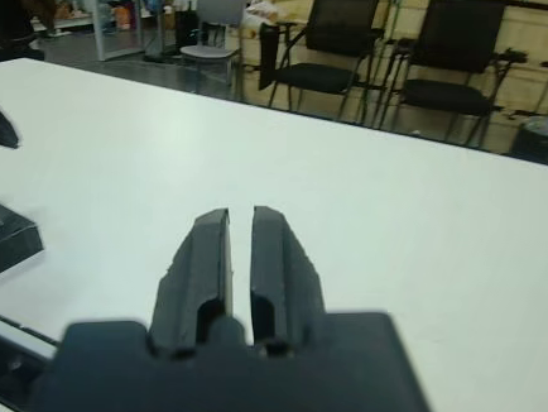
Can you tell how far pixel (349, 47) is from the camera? 101.2 inches.
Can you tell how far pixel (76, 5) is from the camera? 179.7 inches.
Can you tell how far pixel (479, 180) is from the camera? 19.4 inches.
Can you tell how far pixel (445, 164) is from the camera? 20.6 inches.
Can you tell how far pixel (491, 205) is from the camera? 17.3 inches.
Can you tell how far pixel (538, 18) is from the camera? 93.6 inches.
